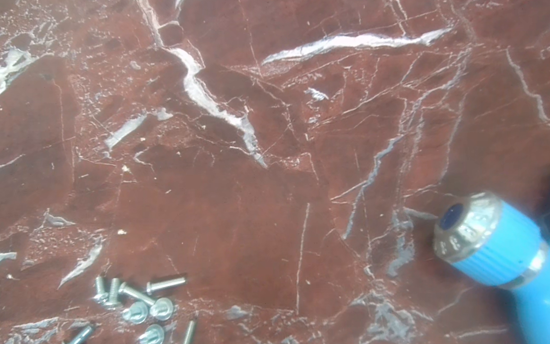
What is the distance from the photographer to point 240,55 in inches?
8.93

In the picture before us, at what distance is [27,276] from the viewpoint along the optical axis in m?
0.18

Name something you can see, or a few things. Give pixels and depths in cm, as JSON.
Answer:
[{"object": "loose screws", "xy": [138, 300], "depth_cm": 17.0}]

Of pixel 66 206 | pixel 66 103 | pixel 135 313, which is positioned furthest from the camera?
pixel 66 103

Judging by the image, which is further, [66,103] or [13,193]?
[66,103]

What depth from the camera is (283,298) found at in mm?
172

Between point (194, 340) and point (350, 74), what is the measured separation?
188 millimetres

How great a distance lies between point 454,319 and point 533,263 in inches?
1.82

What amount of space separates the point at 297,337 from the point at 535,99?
0.668 feet

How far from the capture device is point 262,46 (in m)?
0.23

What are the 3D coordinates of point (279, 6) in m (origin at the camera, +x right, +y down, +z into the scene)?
(0.002, -0.115, 0.240)

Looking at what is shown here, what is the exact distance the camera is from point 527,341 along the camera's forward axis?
0.508 feet

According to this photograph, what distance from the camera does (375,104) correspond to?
0.21m

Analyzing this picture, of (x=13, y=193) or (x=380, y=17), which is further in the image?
(x=380, y=17)

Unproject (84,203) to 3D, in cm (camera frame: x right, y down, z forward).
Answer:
(-12.7, 1.9, 19.2)

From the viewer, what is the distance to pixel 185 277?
0.18 m

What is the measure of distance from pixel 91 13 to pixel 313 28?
0.18 m

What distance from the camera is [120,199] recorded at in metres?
0.19
